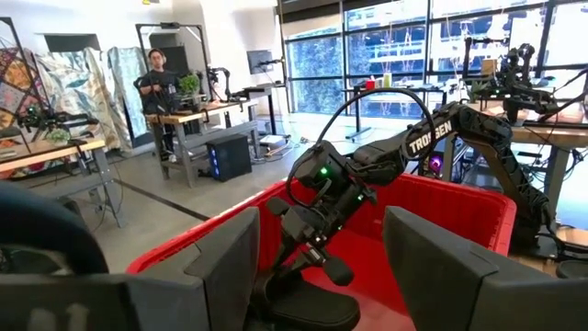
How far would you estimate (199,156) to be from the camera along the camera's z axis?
3888 mm

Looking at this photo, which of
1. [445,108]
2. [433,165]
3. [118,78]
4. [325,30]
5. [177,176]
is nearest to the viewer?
[445,108]

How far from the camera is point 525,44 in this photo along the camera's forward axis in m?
2.176

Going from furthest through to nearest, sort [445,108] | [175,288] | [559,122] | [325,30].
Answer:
[325,30] > [559,122] > [445,108] > [175,288]

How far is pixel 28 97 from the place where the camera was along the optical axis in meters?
4.082

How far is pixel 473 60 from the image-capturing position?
332.0cm

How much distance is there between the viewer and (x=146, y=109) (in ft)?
12.585

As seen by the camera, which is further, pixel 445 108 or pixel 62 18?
pixel 62 18

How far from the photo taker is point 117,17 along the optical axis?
4791 millimetres

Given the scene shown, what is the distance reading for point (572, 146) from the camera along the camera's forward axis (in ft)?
5.166

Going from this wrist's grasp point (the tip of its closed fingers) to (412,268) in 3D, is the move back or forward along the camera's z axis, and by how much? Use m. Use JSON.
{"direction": "back", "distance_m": 0.026}

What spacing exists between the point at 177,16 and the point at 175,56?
1.383 meters

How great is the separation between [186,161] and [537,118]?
3.278 metres

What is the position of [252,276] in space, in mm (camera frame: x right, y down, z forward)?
(-14, 34, 94)

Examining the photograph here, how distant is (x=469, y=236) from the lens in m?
0.626

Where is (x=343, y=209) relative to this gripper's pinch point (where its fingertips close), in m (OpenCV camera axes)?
(0.065, 0.046, 0.367)

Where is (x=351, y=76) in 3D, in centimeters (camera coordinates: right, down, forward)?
(103.6, -171.3, 555.1)

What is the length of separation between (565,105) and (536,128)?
0.169 meters

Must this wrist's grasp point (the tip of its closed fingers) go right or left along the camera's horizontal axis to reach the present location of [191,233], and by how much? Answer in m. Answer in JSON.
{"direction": "left", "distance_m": 0.186}

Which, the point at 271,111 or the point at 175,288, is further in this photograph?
the point at 271,111

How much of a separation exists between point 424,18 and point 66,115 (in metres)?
4.919

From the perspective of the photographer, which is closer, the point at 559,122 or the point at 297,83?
the point at 559,122

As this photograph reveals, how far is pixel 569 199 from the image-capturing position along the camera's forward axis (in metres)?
2.497

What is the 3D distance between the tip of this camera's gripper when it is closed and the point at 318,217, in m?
0.357

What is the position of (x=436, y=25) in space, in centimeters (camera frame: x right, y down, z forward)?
(216.3, -219.8, 452.6)

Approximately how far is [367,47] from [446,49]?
4.262 ft

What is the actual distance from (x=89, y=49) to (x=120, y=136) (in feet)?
4.684
